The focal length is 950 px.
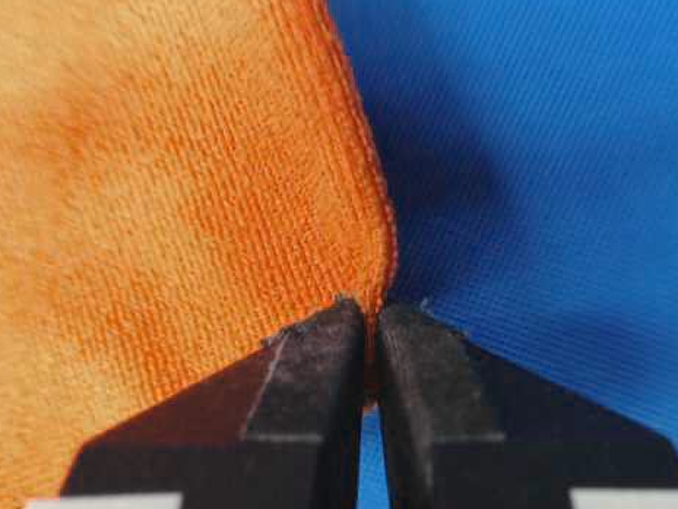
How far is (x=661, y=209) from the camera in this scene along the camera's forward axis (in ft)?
0.606

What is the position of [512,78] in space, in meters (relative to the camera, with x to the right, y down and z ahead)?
(0.034, -0.035, 0.189)

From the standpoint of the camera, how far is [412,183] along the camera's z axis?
19.0 cm

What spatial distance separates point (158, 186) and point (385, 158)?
4.5 centimetres

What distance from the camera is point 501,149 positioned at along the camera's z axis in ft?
0.620

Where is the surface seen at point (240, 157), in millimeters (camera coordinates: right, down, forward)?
(-19, -18, 181)

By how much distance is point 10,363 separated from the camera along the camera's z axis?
18.6 cm

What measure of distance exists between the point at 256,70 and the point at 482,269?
2.32 inches

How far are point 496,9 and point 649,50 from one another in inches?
1.22

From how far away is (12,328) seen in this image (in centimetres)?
18.6

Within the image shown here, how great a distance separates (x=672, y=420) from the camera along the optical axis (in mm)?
182

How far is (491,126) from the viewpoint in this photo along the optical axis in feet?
0.621

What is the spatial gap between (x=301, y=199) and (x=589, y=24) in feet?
0.218

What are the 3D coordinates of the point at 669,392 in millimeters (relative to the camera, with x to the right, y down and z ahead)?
(65, 27, 183)

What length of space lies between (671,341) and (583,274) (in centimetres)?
2.1

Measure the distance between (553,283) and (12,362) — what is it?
0.107m

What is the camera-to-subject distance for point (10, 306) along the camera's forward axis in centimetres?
18.6

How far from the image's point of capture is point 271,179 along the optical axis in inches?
7.11
